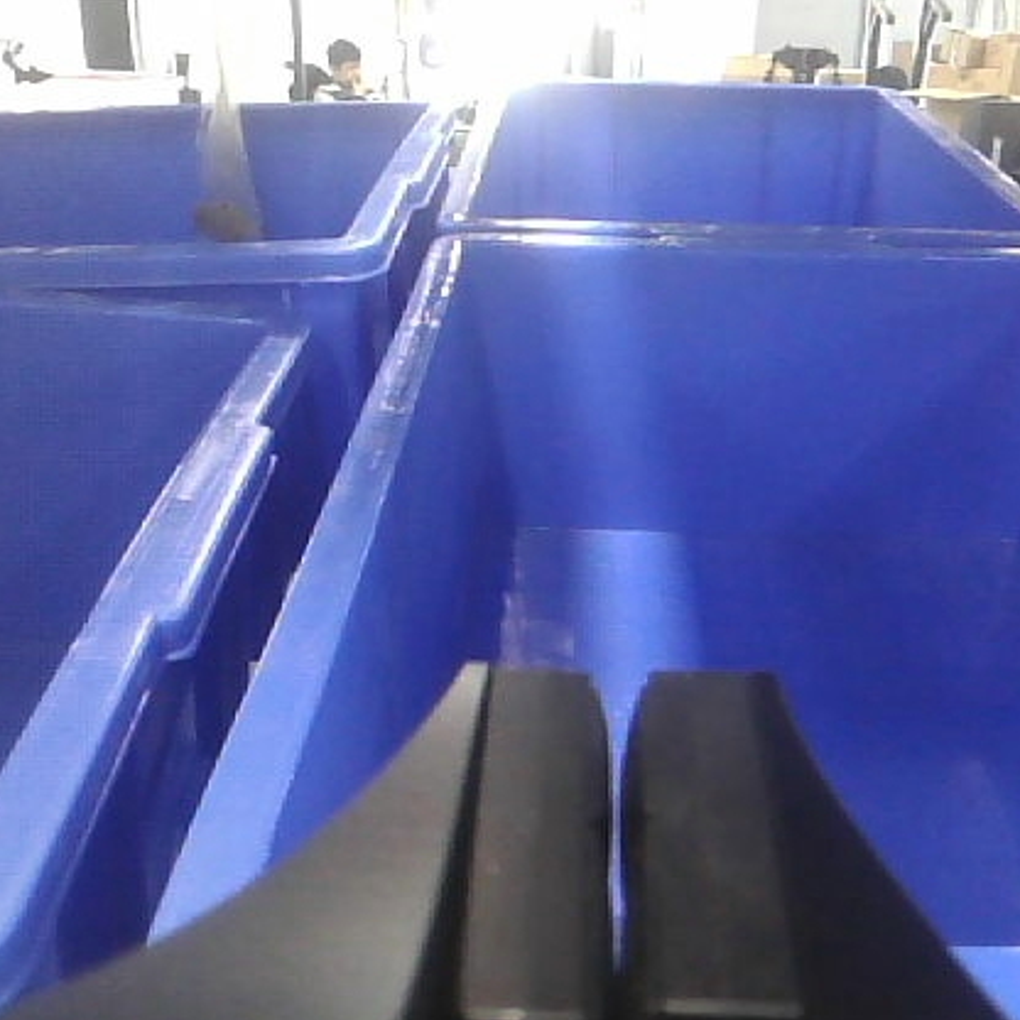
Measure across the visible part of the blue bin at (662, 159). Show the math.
Actual size ≈ 34.0 cm
Opposite edges: (466, 154), (995, 170)
Size in pixels = √((995 − 466)² + (170 − 154)²) = 529 px
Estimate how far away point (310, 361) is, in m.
0.52
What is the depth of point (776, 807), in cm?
9.2
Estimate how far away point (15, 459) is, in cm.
54.0
